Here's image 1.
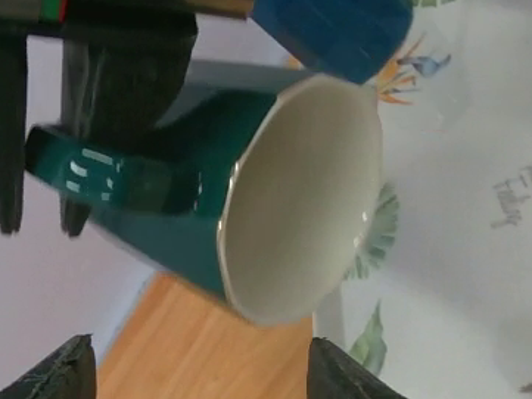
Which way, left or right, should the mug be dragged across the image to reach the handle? left
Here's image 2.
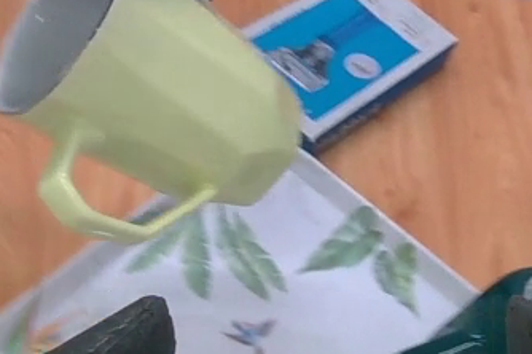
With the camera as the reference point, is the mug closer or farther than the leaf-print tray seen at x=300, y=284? closer
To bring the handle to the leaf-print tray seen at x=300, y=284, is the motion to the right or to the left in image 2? right
